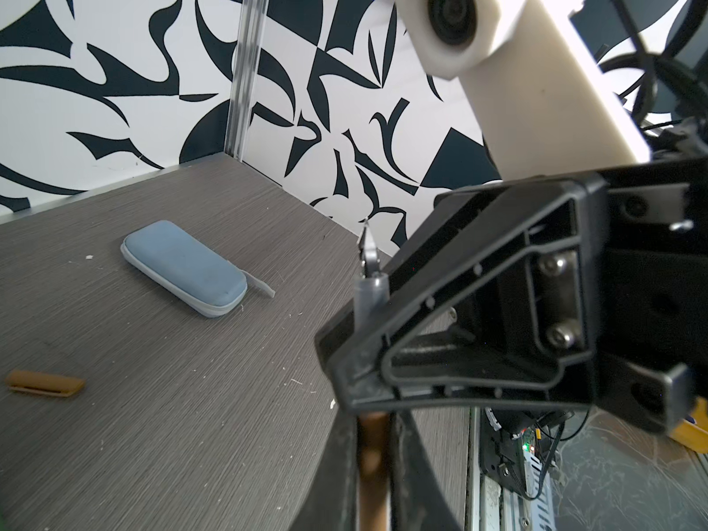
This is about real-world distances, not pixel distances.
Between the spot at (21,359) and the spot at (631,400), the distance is 49.1 cm.
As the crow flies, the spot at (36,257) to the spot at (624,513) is 91.9 cm.
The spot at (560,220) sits 7.8 cm from the camera.
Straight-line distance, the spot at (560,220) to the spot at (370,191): 66.9 cm.
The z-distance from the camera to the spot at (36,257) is 40.8 cm.
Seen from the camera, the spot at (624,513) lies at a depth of 45.8 cm.
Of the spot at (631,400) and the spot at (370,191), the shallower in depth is the spot at (631,400).
